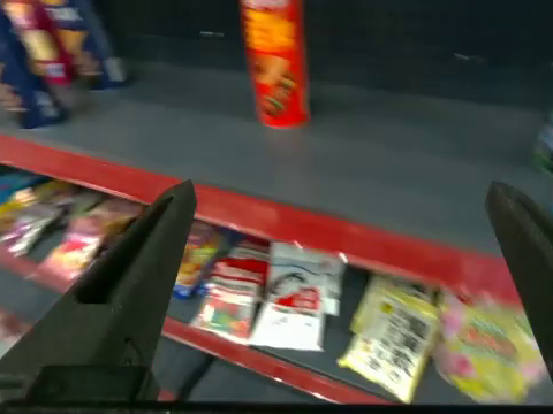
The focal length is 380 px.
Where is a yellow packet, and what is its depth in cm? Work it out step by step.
Location: (386, 355)
Edge pixels: (364, 324), (427, 358)
Apparent size = √((427 − 364)² + (358 − 324)²) = 72 px
Actual size ≈ 12.4 cm
Distance from the camera = focal length × actual size ÷ apparent size = 380 × 12.4 ÷ 72 = 65.4 cm
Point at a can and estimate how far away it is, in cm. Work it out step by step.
Location: (286, 50)
Edge pixels: (249, 65), (305, 61)
Apparent size = √((305 − 249)² + (65 − 61)²) = 56 px
Actual size ≈ 6.8 cm
Distance from the camera = focal length × actual size ÷ apparent size = 380 × 6.8 ÷ 56 = 46.1 cm
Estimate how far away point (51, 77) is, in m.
0.679
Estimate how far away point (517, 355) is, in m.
0.557
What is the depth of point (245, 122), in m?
0.542
